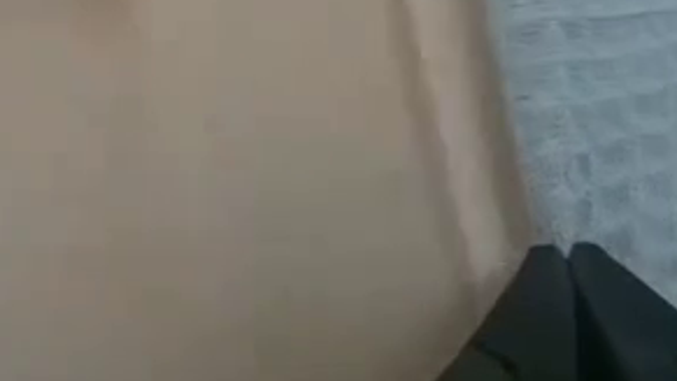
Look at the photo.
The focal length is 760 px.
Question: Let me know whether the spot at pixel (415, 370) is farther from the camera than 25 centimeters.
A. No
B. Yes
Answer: A.

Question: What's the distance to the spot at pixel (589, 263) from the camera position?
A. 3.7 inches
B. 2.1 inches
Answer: A.

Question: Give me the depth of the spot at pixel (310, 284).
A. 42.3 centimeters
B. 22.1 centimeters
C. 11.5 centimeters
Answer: C.

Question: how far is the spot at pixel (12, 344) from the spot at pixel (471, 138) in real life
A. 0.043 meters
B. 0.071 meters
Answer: B.

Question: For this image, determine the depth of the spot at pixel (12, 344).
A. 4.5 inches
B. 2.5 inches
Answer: A.

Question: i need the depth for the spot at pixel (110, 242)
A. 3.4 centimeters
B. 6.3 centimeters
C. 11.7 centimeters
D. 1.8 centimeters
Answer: C.

